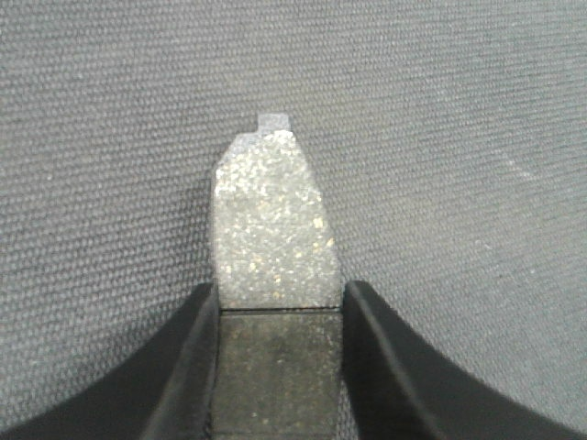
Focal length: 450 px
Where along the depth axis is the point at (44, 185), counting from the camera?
12.5 centimeters

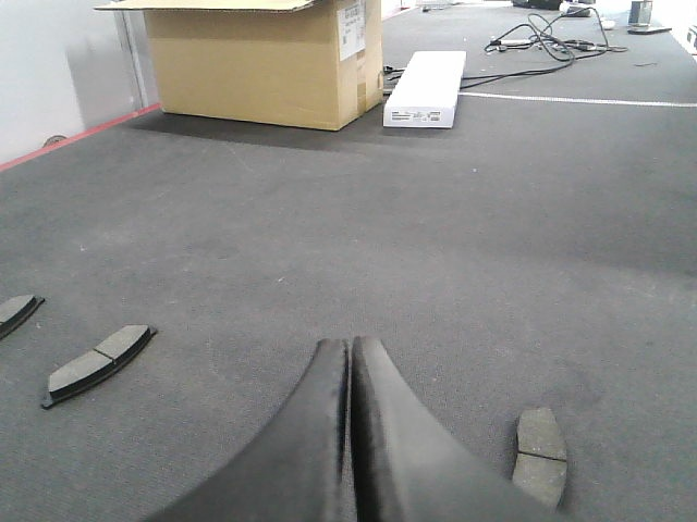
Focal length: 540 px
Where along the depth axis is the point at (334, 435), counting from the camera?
8.1 centimeters

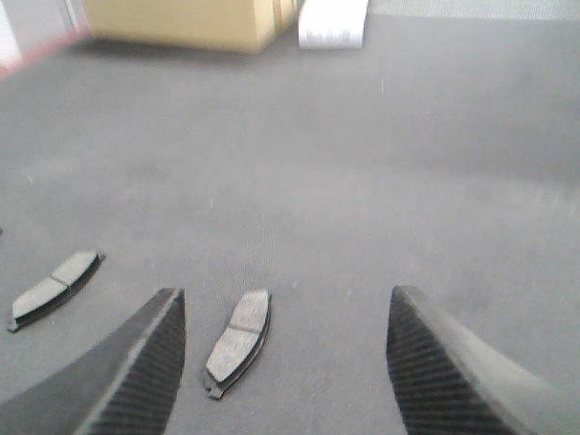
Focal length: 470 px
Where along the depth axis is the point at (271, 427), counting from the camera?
37.0 centimeters

